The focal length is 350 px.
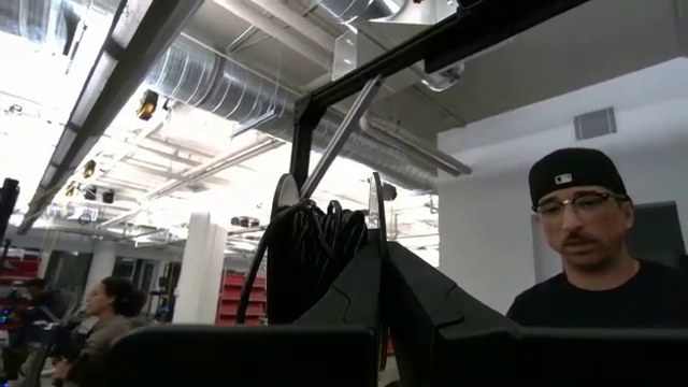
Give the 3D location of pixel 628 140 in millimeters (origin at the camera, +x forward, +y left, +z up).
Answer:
(2618, -2149, 427)

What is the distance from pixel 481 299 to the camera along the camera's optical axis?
10.616 feet

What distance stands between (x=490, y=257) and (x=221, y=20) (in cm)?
297.0

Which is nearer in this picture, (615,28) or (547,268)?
(615,28)

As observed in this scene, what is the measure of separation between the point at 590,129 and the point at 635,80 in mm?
448

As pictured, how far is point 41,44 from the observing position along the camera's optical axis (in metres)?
2.063

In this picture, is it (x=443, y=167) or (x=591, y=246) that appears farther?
(x=443, y=167)

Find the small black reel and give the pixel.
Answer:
[321,242]

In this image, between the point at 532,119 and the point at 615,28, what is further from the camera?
the point at 532,119

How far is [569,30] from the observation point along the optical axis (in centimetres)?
235.8

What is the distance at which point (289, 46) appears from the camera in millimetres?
2411

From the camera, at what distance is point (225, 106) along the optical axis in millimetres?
2711

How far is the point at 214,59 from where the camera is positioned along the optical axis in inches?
99.11

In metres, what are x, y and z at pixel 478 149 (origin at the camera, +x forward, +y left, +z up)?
(3.553, -1.359, 0.475)

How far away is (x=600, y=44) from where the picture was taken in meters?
2.434

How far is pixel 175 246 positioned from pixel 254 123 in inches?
129.02

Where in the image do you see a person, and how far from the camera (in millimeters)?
(586, 253), 613 millimeters

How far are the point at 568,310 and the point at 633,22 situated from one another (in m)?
2.555

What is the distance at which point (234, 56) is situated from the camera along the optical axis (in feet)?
9.021
